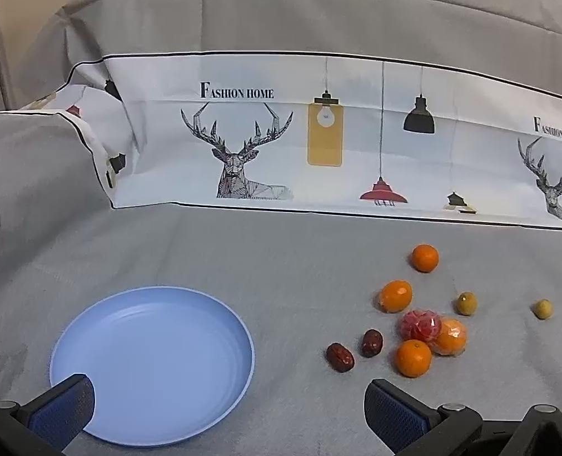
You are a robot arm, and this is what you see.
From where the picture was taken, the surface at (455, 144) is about 69.6 cm away.
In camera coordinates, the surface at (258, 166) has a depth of 71.7 cm.
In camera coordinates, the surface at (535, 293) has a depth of 49.6 cm.
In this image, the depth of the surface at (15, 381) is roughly 33.5 cm.
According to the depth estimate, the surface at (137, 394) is 34.7 cm from the camera.
